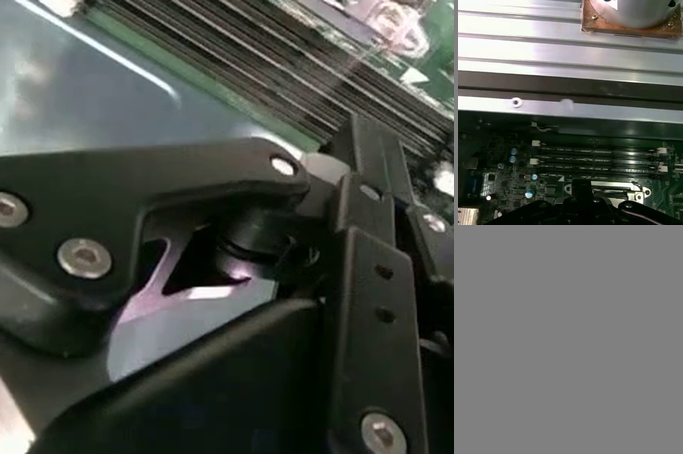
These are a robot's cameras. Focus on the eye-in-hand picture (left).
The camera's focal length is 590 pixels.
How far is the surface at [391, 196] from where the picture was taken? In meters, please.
0.123
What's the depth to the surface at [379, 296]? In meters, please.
0.084
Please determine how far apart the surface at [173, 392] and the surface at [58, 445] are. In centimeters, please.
1.3
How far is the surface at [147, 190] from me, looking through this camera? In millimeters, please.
92
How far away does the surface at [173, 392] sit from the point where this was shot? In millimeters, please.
68
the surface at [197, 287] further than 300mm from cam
No
